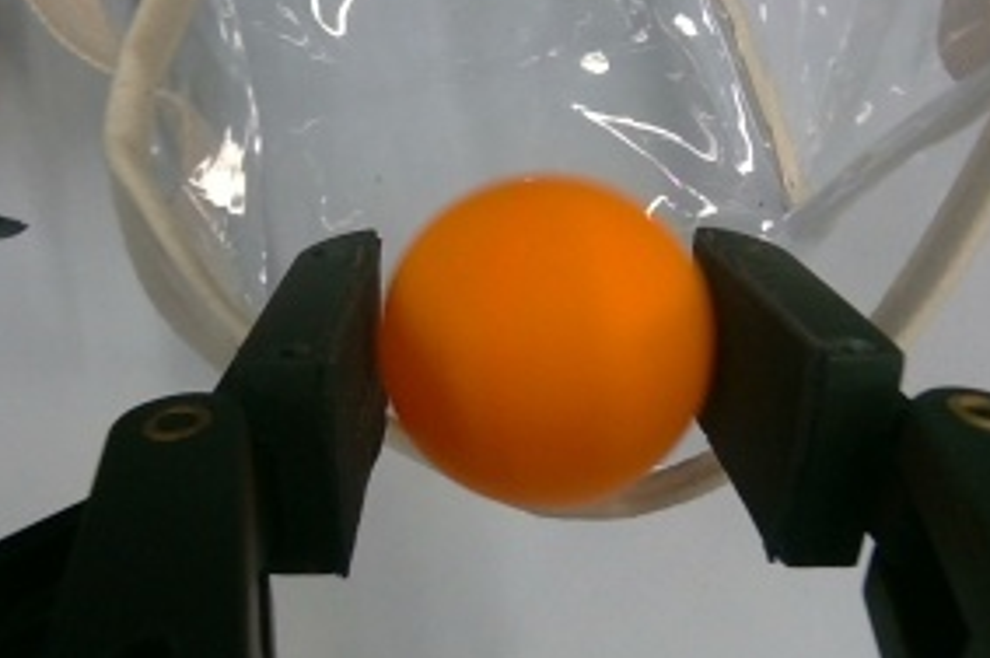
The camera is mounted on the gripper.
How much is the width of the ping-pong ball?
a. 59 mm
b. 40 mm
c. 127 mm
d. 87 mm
b. 40 mm
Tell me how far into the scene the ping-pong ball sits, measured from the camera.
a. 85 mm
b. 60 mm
a. 85 mm
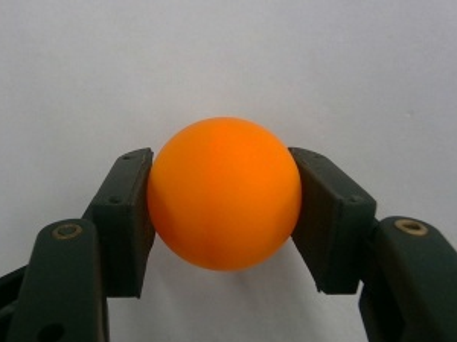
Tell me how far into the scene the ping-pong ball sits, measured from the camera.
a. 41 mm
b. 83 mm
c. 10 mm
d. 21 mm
b. 83 mm
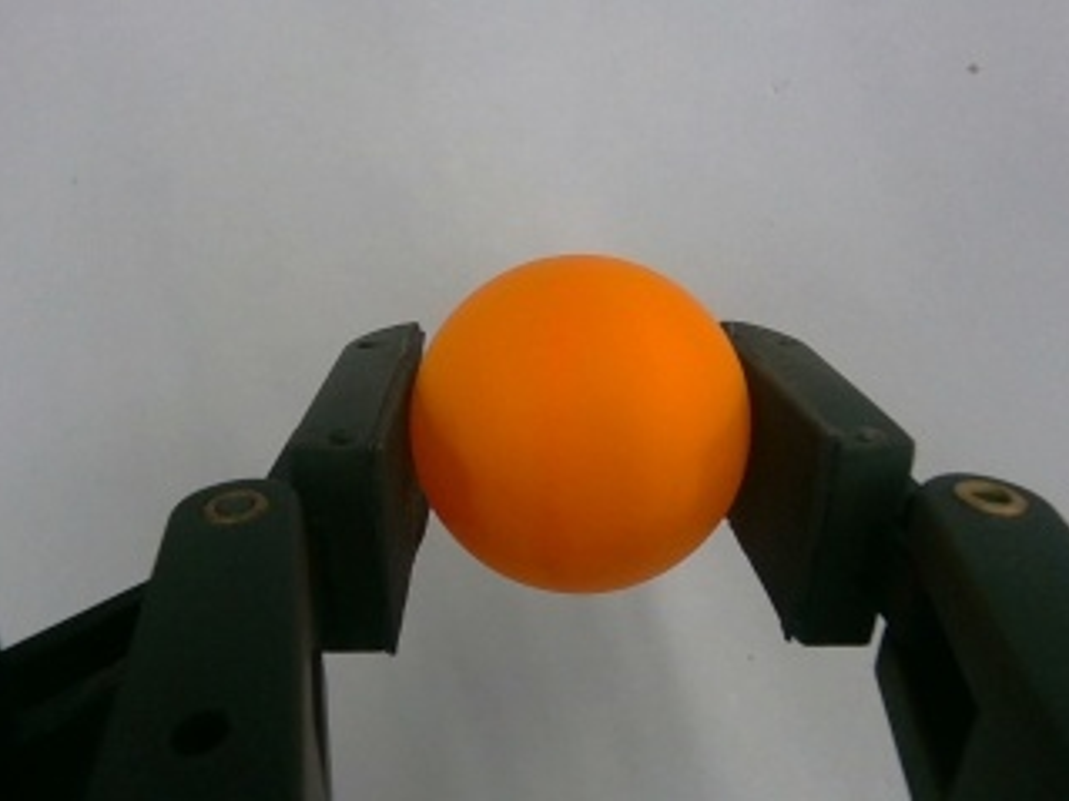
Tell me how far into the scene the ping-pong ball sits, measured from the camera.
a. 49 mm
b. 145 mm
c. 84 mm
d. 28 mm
c. 84 mm
